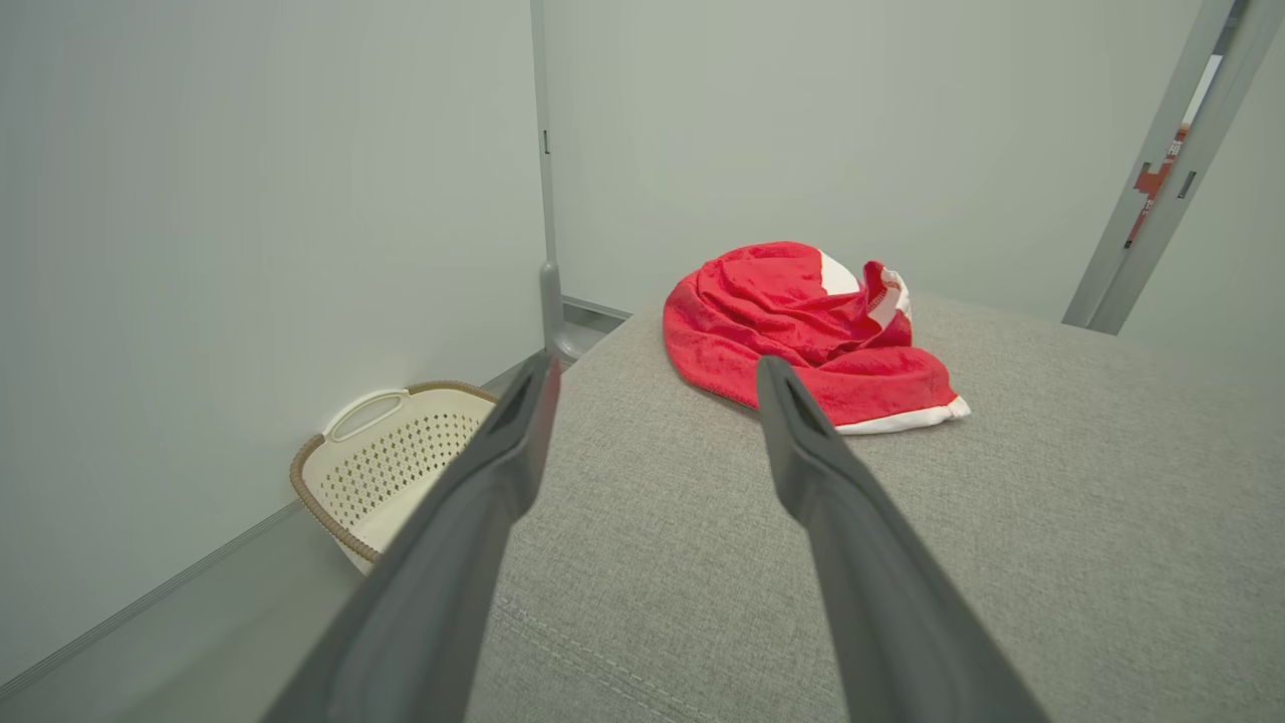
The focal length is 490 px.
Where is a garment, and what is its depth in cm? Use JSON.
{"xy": [774, 299], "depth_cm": 41.4}
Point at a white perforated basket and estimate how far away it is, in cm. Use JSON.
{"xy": [367, 468], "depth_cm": 65.8}
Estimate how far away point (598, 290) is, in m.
1.10
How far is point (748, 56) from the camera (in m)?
0.77
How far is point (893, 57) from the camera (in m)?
0.69
